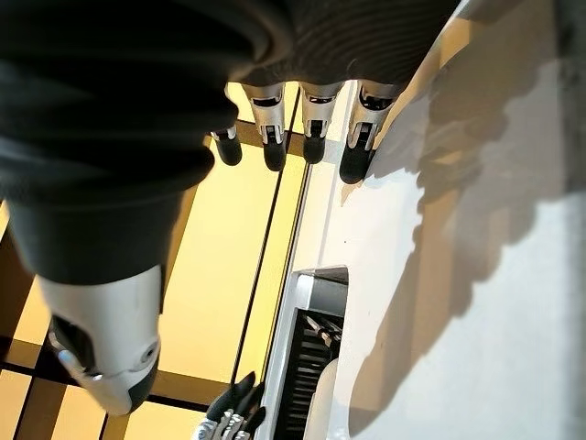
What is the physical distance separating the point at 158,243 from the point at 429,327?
0.202ft

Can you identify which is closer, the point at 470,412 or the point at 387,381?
the point at 470,412

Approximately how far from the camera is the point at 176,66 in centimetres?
4.7

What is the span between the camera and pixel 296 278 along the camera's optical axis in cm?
54.5

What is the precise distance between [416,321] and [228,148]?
120 millimetres

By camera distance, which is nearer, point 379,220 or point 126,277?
point 126,277

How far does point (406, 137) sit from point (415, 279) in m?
0.05

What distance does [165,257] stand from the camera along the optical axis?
0.220 feet

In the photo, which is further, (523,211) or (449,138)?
(449,138)

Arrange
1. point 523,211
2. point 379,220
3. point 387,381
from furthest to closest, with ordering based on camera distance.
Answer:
point 379,220 → point 387,381 → point 523,211

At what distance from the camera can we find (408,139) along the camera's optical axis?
9.6 centimetres

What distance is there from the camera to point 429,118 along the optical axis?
8.5cm

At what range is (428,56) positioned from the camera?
9.6 cm

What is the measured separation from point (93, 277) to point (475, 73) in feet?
0.32

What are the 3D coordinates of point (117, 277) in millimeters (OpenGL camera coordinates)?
(-33, -9, -60)

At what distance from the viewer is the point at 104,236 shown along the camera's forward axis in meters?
0.05

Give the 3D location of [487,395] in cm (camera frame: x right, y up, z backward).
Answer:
(3.4, -2.6, -4.7)

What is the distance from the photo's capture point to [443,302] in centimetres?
6.1

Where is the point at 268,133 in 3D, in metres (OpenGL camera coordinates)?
(-0.005, 0.051, -0.147)

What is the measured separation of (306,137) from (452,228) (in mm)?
118

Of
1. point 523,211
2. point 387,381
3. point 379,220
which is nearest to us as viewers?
point 523,211

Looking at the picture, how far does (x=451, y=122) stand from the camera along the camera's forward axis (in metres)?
0.07

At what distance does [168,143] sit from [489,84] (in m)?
0.07
